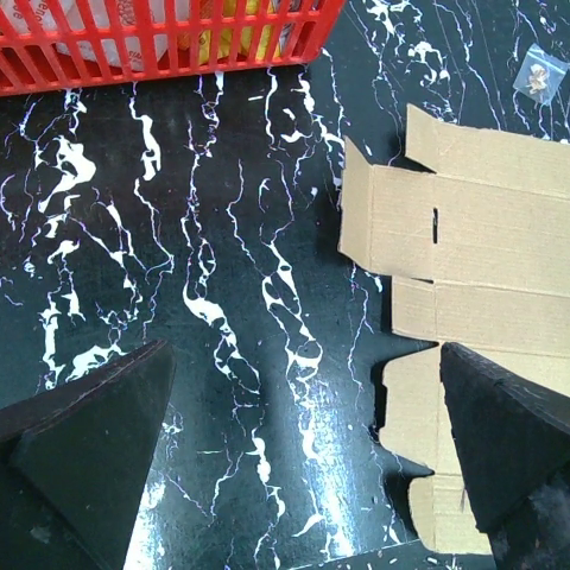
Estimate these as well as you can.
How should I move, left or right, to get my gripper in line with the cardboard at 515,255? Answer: right
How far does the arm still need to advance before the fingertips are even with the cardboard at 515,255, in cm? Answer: 18.2
